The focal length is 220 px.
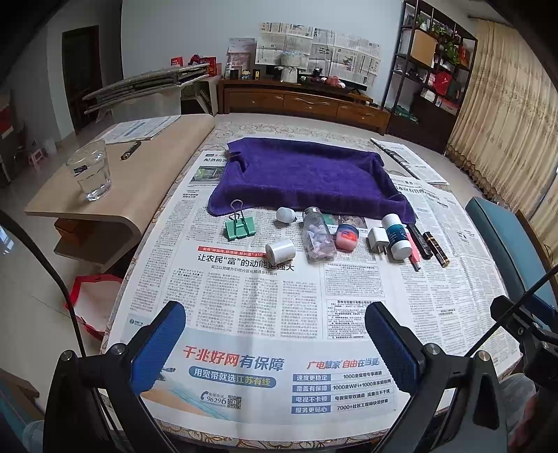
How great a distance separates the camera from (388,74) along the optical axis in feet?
5.55

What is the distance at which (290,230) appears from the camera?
0.33 m

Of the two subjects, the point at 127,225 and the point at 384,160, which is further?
the point at 384,160

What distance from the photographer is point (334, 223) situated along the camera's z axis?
35.2 centimetres

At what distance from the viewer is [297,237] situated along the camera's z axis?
0.32 meters

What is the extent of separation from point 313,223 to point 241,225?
0.345ft

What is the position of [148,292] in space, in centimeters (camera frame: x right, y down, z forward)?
(-16.6, 6.5, 24.1)

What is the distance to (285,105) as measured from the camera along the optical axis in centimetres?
184.3

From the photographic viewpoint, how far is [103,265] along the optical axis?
15.05 inches

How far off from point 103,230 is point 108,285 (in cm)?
16.3

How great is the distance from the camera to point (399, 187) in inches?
18.16

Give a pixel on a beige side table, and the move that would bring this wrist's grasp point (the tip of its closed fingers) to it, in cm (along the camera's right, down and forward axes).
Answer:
[146, 181], offset (-23.2, -14.5, 19.5)

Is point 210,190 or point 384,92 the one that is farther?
point 384,92

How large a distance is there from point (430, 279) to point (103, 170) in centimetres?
60.2

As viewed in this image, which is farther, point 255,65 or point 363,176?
point 255,65

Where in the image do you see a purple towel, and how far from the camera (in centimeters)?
(307, 174), 43.5 centimeters

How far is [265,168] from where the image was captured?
1.431ft

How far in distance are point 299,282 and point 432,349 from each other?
0.708 ft

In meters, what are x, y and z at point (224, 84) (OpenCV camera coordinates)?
(-0.515, -1.581, 1.677)
